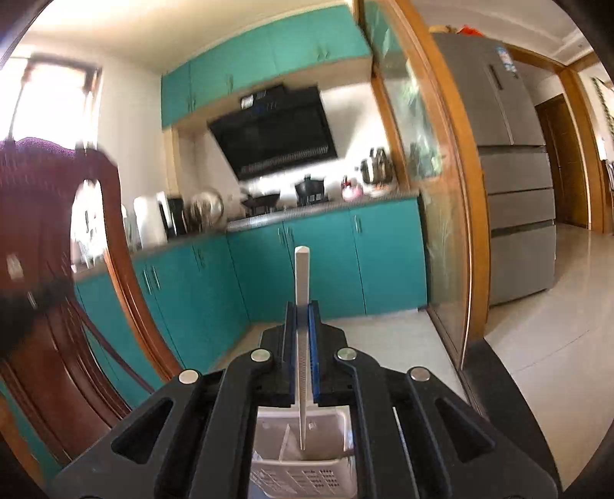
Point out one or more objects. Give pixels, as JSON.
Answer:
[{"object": "basket", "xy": [269, 466]}]

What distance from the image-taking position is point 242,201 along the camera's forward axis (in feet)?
5.510

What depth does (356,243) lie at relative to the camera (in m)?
1.395

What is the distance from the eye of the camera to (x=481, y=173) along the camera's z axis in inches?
29.93

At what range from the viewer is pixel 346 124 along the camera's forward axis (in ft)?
5.623

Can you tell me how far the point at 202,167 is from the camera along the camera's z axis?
6.704ft

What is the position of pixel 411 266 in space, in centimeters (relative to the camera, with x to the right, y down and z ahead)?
(65.9, 10.3, 134.5)

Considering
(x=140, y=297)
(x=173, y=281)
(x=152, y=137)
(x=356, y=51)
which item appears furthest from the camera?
(x=152, y=137)

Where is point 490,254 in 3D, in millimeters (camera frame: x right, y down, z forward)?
(851, 19, 831)

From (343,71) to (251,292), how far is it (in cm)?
179.3

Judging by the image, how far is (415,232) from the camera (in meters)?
1.294

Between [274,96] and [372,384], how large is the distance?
6.037 ft

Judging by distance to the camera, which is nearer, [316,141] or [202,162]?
[316,141]

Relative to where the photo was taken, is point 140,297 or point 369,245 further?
point 369,245

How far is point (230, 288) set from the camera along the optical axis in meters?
1.530

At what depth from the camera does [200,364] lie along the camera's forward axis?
1098 mm

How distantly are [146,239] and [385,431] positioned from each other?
1.265 metres

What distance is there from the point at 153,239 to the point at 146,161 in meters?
0.915
